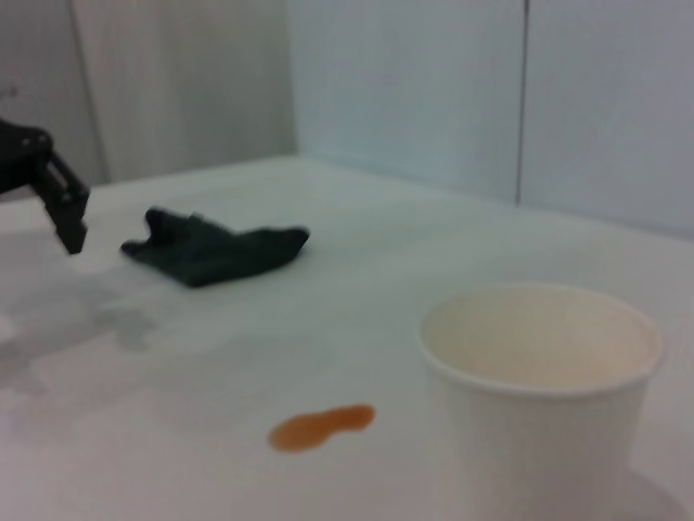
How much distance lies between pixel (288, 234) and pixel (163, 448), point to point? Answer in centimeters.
approximately 24.0 cm
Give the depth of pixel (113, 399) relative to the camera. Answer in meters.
approximately 0.333 m
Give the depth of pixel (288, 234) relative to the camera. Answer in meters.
approximately 0.508 m
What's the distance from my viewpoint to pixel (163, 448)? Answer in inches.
approximately 11.6 in
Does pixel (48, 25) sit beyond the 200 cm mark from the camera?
no
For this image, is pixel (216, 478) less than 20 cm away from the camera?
no
